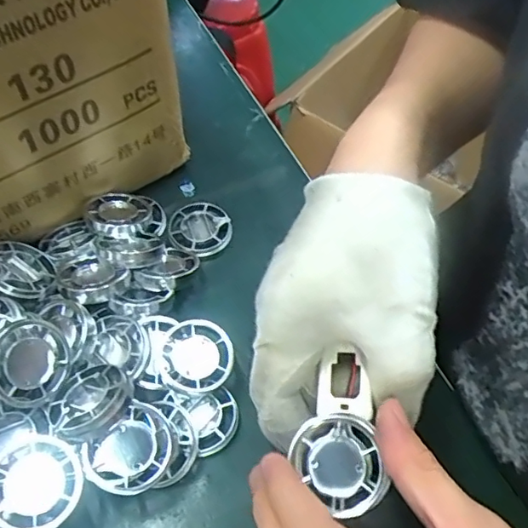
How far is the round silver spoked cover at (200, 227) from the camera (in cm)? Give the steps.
Edges: (167, 230), (232, 230)
True size: about 4.1 cm
Apparent size = 232 - 167 = 65 px
Focal length: about 560 px
Distance from the camera = focal length * true size / apparent size = 560 * 4.1 / 65 = 35.3 cm
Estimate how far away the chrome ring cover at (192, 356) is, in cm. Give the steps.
Edges: (197, 319), (197, 394)
True size: about 3.8 cm
Apparent size = 394 - 319 = 75 px
Distance from the camera = focal length * true size / apparent size = 560 * 3.8 / 75 = 28.4 cm
